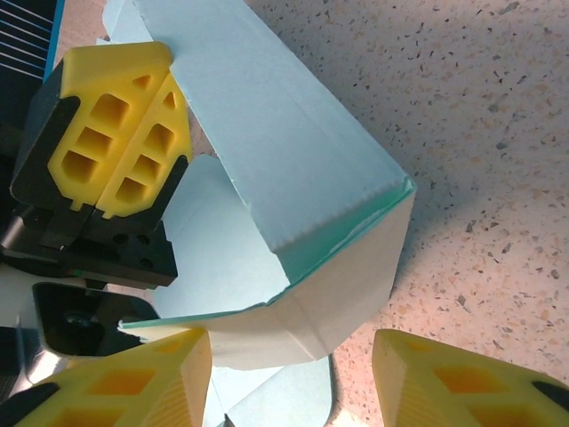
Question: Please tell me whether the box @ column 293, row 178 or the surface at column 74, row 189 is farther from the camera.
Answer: the surface at column 74, row 189

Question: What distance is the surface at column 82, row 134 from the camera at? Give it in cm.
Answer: about 11.9 cm

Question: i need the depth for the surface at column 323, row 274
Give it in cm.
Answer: about 8.9 cm

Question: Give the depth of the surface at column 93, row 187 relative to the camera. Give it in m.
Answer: about 0.127 m

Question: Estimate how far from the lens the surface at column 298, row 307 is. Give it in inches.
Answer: about 3.7 in

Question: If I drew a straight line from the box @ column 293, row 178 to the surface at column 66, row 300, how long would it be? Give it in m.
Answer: about 0.093 m

